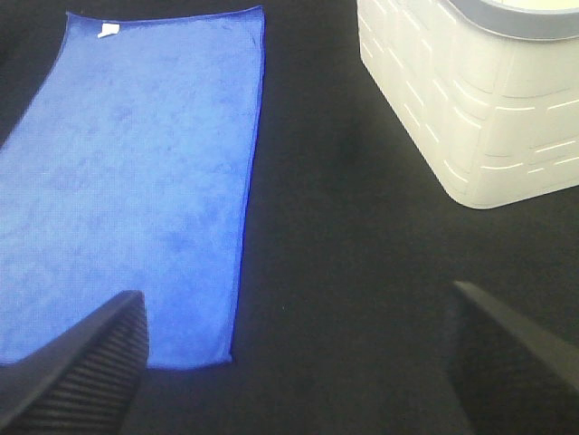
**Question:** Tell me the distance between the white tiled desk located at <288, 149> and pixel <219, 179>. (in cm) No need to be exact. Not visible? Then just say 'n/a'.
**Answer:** n/a

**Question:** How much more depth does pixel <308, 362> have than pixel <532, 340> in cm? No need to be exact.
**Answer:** ~28 cm

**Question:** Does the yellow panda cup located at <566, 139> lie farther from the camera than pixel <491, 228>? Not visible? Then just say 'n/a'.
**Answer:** n/a

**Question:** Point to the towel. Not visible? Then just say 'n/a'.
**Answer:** <137, 181>

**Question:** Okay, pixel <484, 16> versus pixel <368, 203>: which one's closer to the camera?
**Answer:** pixel <484, 16>

